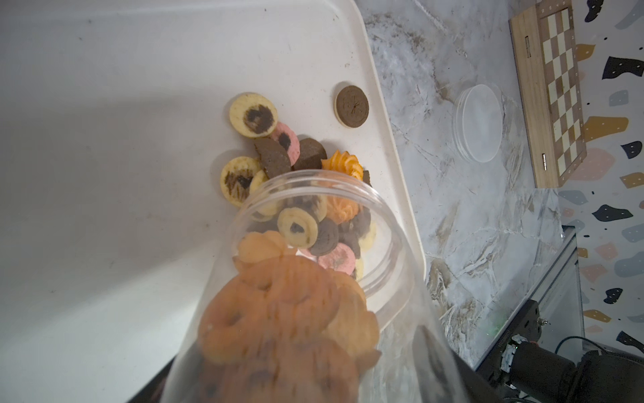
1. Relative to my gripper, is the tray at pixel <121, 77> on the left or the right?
Left.
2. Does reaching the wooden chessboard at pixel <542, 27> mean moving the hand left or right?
Right.
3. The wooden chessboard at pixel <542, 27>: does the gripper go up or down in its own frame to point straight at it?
Up.
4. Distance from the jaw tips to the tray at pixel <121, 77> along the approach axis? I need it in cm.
Approx. 7.5 cm.
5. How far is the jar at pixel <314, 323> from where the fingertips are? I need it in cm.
Approx. 4.4 cm.
